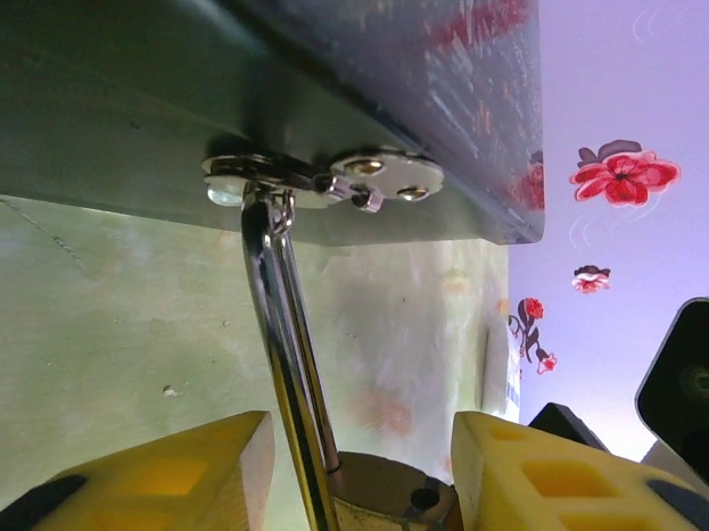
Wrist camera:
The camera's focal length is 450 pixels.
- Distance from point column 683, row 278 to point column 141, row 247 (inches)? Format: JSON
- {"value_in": 24.6}
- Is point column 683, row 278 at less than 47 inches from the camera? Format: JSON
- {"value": true}
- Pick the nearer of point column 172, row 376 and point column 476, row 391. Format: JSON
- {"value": "point column 172, row 376"}
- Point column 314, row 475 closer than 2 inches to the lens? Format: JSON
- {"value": false}
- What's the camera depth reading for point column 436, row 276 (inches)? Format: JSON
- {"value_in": 12.5}
